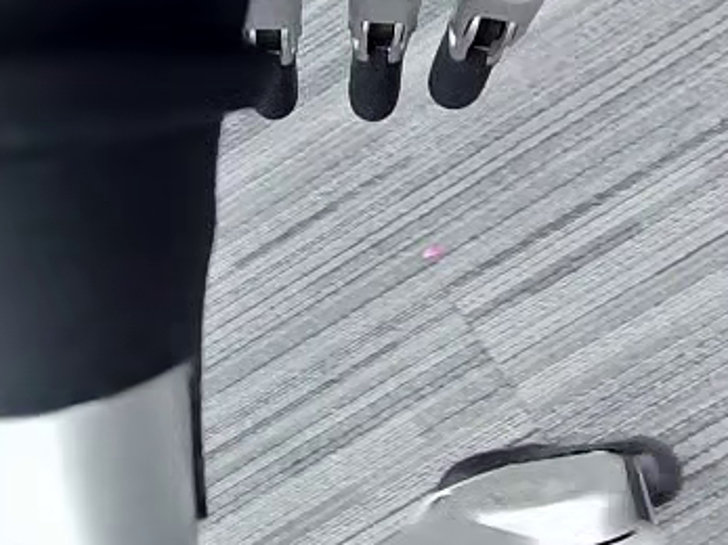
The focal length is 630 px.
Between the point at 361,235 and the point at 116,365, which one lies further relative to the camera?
the point at 361,235

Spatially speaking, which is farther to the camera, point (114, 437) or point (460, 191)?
point (460, 191)

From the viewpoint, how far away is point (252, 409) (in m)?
0.59

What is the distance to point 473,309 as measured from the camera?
23.53 inches

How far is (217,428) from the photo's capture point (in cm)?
59.7

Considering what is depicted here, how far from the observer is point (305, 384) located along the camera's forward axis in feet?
1.95

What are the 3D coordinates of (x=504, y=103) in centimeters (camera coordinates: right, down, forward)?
(13.4, -16.4, 62.6)

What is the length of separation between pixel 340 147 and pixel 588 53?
25.3 centimetres

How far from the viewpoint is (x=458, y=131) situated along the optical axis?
0.62m

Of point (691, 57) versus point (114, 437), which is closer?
point (114, 437)

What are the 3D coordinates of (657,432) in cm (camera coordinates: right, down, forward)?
(24.6, 13.6, 57.5)

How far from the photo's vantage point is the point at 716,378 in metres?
0.58

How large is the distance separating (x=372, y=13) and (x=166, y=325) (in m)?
0.13

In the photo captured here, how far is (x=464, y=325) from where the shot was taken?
1.953 feet

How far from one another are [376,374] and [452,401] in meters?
0.07

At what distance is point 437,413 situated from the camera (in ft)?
1.91

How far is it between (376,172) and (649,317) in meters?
0.28

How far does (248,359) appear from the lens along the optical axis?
60.2 centimetres

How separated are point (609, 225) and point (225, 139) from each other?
380 millimetres

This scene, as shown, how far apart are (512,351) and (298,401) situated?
200 millimetres

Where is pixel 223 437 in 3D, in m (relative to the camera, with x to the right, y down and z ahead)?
(-0.135, 0.157, 0.593)
